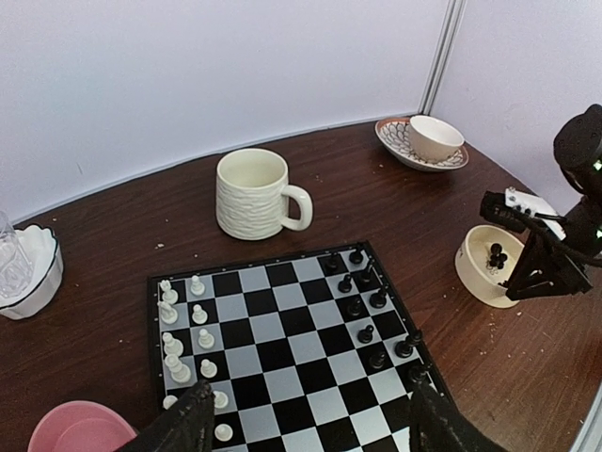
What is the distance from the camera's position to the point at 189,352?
28.2 centimetres

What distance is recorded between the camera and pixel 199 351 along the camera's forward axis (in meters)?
0.285

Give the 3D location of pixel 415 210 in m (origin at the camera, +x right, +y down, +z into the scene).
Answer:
(0.175, -0.041, 0.502)

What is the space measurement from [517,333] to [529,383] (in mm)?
73

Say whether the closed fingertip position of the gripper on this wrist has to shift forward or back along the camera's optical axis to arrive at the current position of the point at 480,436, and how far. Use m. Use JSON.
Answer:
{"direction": "back", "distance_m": 0.035}

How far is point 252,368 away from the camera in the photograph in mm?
281

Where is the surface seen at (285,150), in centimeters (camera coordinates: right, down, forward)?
(-4.6, -16.1, 58.4)

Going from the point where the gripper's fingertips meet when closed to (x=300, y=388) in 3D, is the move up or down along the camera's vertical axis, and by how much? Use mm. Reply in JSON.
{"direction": "down", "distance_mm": 90}

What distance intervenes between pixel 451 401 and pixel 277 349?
0.626ft

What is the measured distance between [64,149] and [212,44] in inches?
11.82

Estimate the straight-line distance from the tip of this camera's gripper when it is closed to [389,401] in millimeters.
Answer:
220

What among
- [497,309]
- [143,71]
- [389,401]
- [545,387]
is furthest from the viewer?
[143,71]

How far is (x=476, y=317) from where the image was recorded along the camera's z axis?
0.364 meters

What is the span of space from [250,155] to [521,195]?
0.339 metres

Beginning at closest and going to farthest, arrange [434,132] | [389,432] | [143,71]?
[389,432] < [143,71] < [434,132]

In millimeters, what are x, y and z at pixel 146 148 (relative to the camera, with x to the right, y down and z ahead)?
(-289, -154, 496)

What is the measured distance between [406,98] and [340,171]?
0.420m

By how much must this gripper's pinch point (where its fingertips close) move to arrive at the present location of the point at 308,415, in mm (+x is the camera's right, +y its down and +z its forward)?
(-2, 110, 161)

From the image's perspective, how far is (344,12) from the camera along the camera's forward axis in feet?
1.721

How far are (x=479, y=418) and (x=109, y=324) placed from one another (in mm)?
426

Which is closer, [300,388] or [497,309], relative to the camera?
[300,388]

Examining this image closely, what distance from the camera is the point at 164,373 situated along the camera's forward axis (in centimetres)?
26.3

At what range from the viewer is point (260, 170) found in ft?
1.381

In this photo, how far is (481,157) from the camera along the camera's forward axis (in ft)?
2.241

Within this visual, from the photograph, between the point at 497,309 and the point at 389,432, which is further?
the point at 497,309

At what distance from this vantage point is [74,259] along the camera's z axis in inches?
13.94

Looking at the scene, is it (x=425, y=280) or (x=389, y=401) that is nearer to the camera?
(x=389, y=401)
